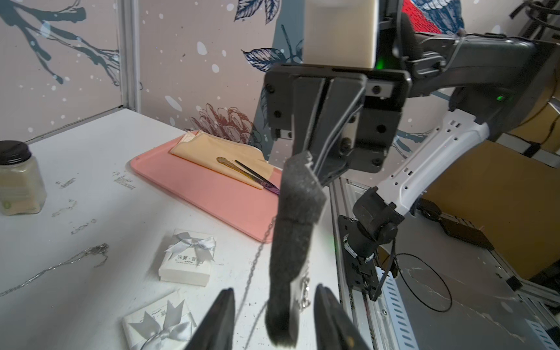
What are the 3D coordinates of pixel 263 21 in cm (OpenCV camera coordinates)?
(-4.5, -39.0, 58.4)

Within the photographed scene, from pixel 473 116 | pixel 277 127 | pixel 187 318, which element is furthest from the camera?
pixel 473 116

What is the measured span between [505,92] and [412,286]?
383 millimetres

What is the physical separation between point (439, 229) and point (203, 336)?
2.816ft

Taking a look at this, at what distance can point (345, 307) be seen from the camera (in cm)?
40.8

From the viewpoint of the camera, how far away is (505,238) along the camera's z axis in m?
0.857

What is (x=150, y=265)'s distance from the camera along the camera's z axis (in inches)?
13.69

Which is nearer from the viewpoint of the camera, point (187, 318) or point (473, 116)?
point (187, 318)

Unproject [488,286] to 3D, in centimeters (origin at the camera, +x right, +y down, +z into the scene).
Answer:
(53.4, 26.8, 57.8)

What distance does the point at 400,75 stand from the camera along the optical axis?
149 millimetres

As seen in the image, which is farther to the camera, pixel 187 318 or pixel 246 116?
pixel 246 116

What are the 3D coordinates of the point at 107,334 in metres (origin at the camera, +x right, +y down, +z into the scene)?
(-0.215, 0.186, 0.267)

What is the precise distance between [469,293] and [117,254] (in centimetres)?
74.8

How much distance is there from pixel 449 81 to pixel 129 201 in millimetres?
554

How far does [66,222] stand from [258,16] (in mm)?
603

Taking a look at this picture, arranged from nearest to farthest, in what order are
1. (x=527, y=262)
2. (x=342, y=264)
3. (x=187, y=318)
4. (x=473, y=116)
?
(x=187, y=318) → (x=473, y=116) → (x=342, y=264) → (x=527, y=262)

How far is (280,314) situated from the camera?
8.4 cm

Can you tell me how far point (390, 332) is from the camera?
15.52 inches

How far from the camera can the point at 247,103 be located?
70.4cm

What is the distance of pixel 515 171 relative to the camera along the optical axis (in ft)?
2.402

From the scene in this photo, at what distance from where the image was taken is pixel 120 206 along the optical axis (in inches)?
16.15

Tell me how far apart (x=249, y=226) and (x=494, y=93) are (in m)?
0.480

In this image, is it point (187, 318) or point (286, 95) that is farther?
point (187, 318)
